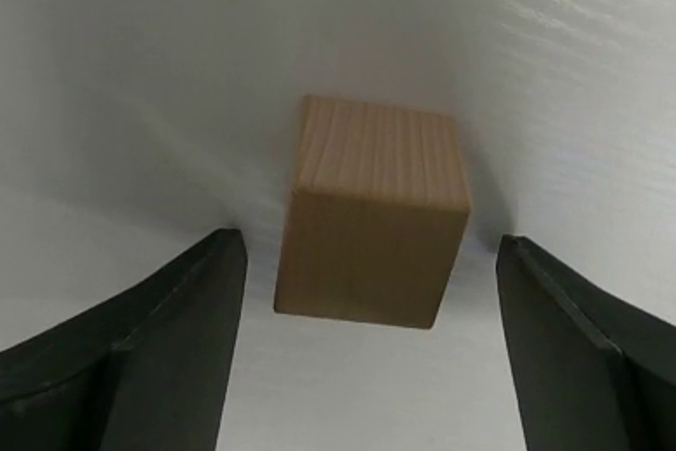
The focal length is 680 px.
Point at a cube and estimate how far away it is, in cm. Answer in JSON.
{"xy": [378, 207], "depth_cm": 10.8}
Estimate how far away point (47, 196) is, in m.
0.141
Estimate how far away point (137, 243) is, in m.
0.149
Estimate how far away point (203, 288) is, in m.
0.113
